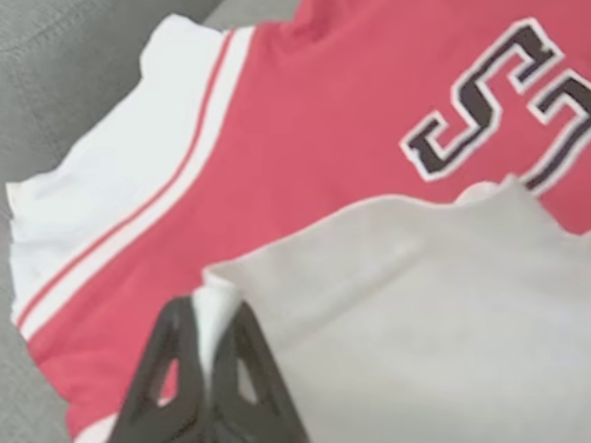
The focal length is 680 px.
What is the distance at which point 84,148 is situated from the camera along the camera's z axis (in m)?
0.32

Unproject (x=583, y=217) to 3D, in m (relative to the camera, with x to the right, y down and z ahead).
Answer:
(0.082, -0.001, 0.205)

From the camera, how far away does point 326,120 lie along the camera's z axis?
25.4cm

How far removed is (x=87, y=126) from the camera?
0.46 meters

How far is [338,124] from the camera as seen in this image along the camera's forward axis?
25.0 cm

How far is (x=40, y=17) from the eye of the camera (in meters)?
0.43

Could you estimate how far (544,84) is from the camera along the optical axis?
0.23m

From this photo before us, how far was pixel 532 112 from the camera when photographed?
0.752 ft

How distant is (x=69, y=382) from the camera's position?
223mm

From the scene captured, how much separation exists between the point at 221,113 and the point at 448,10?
0.09 meters

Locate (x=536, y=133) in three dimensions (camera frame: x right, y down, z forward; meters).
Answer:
(0.075, -0.027, 0.225)

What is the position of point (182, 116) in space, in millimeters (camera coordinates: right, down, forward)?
(-48, -44, 284)

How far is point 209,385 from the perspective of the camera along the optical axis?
0.08 meters

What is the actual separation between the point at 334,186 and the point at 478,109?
0.05 m
